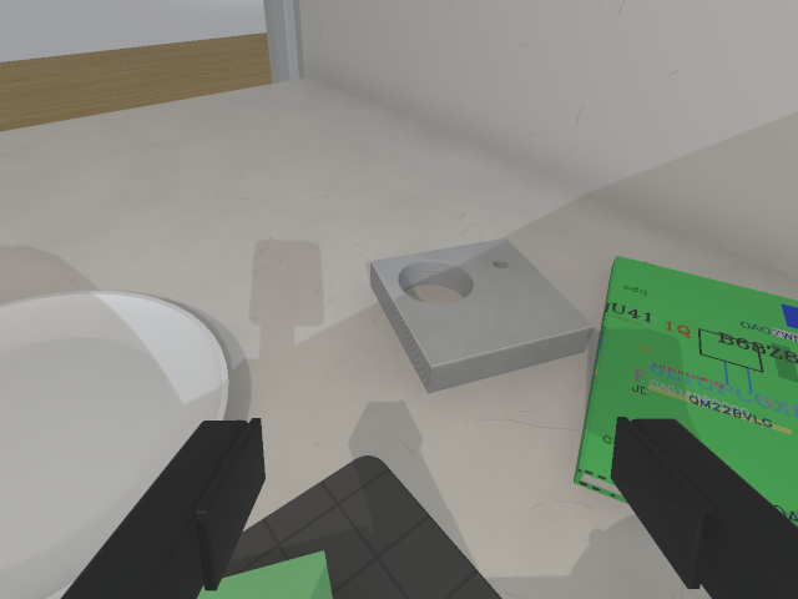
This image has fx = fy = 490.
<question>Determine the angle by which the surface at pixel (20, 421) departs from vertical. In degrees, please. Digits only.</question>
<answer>90</answer>
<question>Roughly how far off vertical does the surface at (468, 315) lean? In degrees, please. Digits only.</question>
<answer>90</answer>
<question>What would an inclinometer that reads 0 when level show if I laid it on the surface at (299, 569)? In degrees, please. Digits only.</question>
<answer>0</answer>
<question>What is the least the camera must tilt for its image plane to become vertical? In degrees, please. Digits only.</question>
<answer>39</answer>
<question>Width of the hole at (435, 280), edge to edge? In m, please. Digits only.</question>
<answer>0.04</answer>
